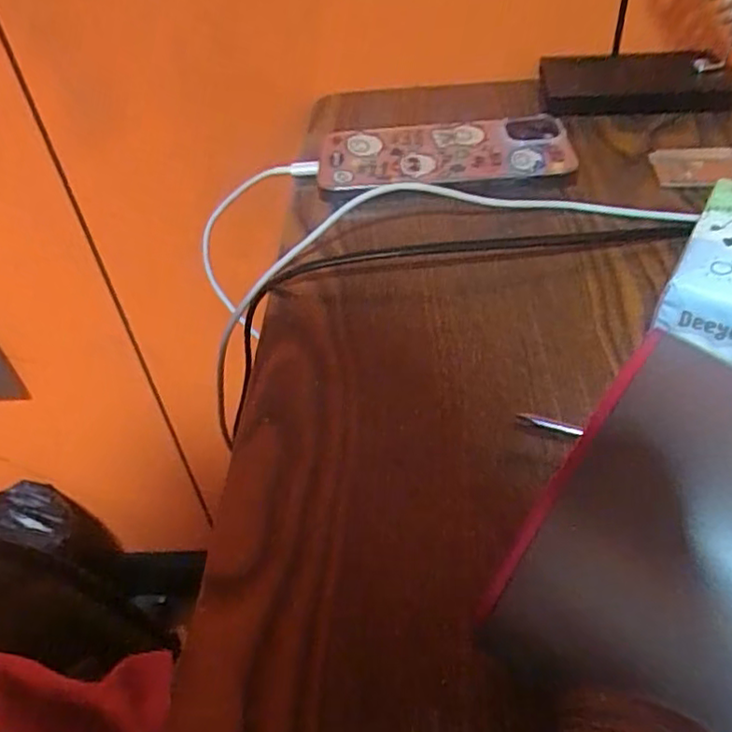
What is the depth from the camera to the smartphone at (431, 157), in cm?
36.5
